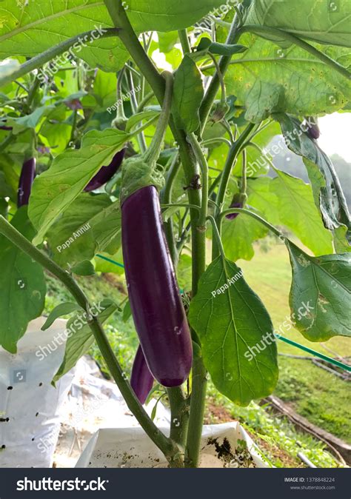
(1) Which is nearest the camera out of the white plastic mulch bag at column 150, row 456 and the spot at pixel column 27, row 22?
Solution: The spot at pixel column 27, row 22 is closer.
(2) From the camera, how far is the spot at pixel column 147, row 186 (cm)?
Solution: Looks like 66.2 cm.
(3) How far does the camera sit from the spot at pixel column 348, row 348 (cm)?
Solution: 134.9 cm from the camera.
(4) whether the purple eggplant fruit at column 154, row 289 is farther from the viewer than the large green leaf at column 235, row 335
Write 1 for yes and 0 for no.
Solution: 0
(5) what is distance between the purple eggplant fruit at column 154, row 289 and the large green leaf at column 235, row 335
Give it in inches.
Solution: It comes to 5.7 in.
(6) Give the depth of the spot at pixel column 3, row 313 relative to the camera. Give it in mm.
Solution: Somewhere near 1008 mm.
